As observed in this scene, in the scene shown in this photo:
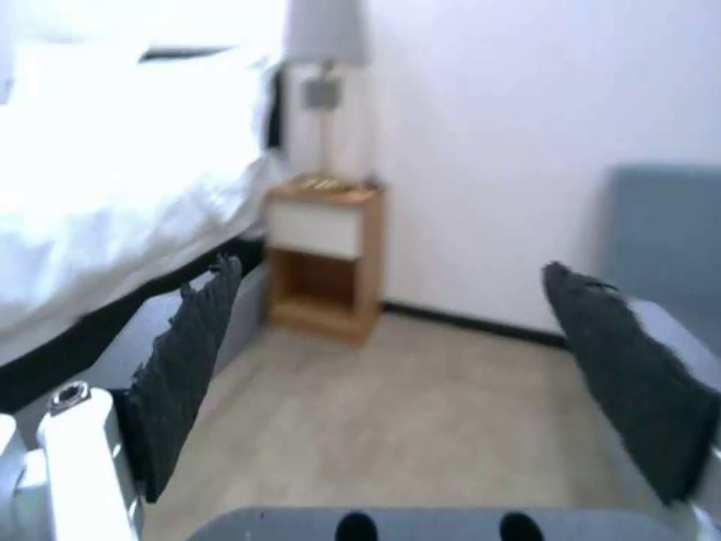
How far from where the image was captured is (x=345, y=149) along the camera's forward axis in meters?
1.62

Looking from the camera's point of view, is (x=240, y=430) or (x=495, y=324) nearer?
(x=240, y=430)

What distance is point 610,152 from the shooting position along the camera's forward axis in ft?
4.24

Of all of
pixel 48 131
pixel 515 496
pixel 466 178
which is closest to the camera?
pixel 515 496

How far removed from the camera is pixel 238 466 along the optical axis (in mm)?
921

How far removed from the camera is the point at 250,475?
901 mm

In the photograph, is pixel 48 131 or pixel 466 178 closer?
pixel 48 131

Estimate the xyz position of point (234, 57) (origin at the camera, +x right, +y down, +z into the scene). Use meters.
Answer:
(-0.538, -0.674, 1.533)

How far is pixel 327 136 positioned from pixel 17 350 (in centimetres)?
121.1

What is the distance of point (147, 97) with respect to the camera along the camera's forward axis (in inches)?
59.49

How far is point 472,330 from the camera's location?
5.126 ft

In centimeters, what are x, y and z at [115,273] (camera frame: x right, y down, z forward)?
(-57.4, 0.4, 84.2)

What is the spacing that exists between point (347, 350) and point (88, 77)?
1.40 meters

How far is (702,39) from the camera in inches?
45.64

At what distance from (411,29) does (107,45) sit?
135.6 centimetres

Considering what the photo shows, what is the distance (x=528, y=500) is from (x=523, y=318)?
2.349ft

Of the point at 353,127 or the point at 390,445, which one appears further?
the point at 353,127

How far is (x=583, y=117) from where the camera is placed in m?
1.30

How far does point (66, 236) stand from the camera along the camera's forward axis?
2.424 ft

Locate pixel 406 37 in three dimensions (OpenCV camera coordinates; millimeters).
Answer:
(176, -694, 1449)

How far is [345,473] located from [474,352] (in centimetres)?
71.1

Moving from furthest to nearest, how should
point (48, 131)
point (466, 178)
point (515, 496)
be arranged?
point (466, 178)
point (48, 131)
point (515, 496)

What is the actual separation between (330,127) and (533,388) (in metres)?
1.13
